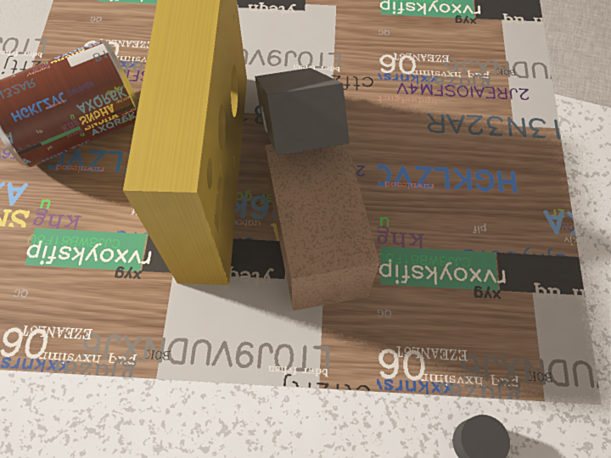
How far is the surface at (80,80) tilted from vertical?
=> ~68 degrees
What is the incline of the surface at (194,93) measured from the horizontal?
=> ~0 degrees
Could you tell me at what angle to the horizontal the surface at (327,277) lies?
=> ~90 degrees
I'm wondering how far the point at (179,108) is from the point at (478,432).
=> ~294 mm
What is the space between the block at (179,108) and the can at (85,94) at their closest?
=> ~42 mm
